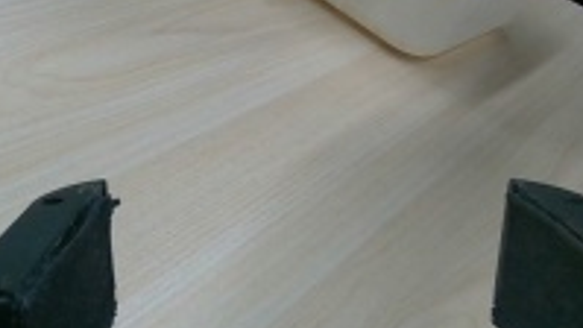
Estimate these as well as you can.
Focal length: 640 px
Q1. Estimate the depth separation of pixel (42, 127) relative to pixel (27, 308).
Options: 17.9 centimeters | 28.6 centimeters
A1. 17.9 centimeters

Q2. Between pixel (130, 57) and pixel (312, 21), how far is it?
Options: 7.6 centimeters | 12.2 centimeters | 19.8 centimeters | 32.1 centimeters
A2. 12.2 centimeters

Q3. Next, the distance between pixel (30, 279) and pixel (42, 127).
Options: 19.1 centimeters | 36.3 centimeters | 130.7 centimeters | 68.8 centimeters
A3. 19.1 centimeters

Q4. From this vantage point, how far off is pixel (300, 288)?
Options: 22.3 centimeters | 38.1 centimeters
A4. 22.3 centimeters

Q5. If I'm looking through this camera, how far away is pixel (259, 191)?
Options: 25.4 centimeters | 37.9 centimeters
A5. 25.4 centimeters

